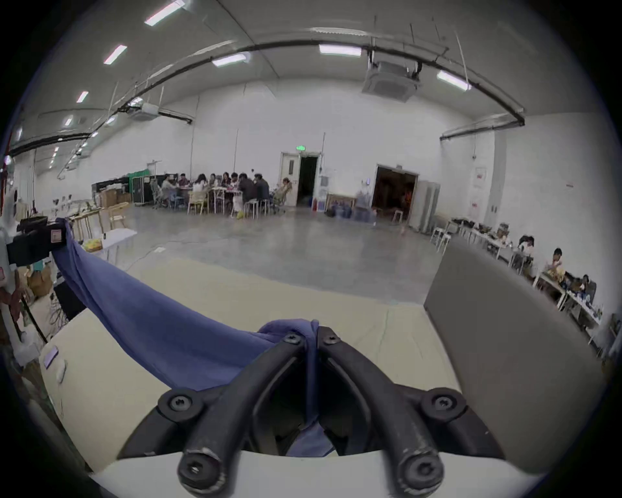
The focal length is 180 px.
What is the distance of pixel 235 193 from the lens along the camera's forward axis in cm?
444.8

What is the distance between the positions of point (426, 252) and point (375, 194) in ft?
11.779

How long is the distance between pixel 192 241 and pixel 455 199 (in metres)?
8.583

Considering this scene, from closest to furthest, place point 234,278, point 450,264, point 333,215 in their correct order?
point 450,264, point 234,278, point 333,215

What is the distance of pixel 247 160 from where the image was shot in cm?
639.8

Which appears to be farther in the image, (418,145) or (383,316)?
(418,145)

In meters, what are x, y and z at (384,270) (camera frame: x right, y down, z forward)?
(1.146, 0.336, 2.721)

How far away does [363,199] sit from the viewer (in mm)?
6046

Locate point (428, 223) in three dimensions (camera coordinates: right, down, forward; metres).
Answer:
(3.930, -0.854, 5.328)

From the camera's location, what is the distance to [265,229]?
396.3 centimetres

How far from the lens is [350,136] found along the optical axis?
5.663m

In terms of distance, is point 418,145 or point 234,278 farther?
point 418,145

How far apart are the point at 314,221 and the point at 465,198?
6.340m

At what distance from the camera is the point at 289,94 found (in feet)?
17.338

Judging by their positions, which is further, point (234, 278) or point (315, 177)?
point (315, 177)

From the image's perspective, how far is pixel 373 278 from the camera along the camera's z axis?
2.438m

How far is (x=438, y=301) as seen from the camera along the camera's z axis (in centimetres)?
85.4

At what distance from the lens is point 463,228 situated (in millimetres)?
3856

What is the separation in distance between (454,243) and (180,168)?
9.862 m

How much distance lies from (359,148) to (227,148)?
5167mm

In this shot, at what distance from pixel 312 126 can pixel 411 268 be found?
577.3 cm

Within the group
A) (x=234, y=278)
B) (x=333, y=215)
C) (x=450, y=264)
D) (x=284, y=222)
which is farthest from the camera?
(x=333, y=215)

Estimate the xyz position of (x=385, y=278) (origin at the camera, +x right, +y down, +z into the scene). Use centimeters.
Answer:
(108.1, 41.5, 248.4)
